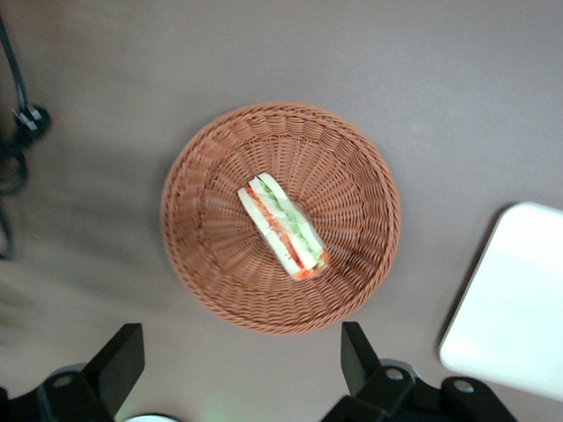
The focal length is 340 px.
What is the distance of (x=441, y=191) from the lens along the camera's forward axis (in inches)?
17.87

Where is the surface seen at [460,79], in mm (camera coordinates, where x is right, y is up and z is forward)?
(218, 168, 418)

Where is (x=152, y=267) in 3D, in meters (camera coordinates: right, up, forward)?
(-0.190, -0.076, 0.494)

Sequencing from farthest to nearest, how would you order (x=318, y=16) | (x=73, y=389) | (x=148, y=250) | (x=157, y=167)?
(x=148, y=250)
(x=157, y=167)
(x=318, y=16)
(x=73, y=389)

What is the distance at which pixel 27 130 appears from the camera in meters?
0.429

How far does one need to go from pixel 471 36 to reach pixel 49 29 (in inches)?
20.19

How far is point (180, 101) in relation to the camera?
0.434 meters

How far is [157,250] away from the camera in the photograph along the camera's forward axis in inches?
19.15

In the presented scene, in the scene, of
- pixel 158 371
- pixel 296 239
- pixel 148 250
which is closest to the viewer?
pixel 296 239

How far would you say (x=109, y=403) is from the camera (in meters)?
0.115

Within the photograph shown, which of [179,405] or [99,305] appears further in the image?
[179,405]

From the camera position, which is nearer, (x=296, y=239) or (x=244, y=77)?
(x=296, y=239)

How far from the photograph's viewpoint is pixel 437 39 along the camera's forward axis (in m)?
0.408

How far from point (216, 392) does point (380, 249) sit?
353 mm

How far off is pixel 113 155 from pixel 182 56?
6.25 inches

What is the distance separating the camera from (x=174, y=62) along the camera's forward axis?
0.423 m

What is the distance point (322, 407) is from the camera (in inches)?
21.48

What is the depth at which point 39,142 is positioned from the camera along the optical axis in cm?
45.3

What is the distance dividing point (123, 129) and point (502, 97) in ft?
1.590

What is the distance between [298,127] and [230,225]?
0.156m

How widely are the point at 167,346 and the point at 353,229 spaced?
337 millimetres

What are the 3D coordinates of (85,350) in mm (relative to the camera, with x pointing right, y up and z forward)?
(-311, -212, 533)

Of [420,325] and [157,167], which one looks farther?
[420,325]
